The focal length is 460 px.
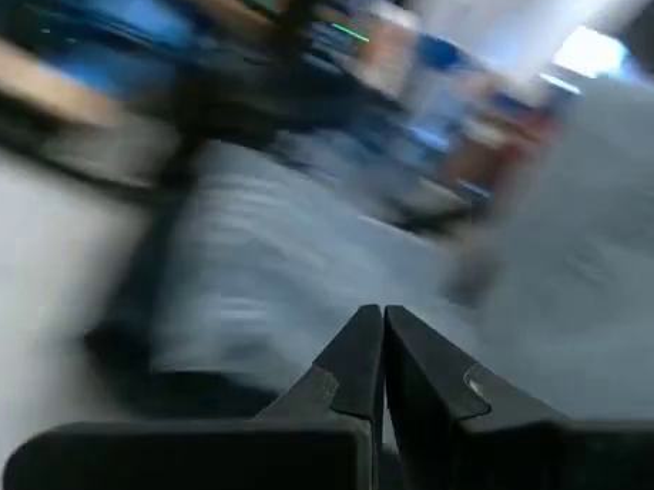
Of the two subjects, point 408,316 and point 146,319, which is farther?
point 146,319

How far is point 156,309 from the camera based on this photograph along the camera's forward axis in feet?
0.844

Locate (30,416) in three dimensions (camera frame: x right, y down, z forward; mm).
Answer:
(-153, 89, 239)

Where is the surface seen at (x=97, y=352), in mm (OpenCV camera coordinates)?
(-126, 59, 256)

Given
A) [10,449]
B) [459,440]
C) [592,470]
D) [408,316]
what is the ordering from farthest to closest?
[10,449] → [408,316] → [459,440] → [592,470]

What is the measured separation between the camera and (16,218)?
331 millimetres

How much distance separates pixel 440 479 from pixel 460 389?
12 mm

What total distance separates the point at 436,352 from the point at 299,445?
48mm

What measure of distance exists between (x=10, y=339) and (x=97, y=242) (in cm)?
11.3

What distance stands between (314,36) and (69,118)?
257 mm

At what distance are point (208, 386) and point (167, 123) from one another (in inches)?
9.46

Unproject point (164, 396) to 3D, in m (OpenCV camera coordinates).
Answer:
(-0.091, 0.085, 0.260)

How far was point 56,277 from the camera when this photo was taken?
0.314 meters

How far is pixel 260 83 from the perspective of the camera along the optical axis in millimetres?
370

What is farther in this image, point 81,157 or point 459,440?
point 81,157

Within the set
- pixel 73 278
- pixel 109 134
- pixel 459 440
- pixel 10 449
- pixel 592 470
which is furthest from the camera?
pixel 109 134

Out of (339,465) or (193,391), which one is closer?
(339,465)

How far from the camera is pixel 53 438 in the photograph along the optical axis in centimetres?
3.6

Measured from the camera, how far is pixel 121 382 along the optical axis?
260mm

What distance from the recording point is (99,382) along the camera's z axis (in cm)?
27.6

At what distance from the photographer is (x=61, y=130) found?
438 mm

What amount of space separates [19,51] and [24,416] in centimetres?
42.6

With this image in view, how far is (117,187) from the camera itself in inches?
16.80
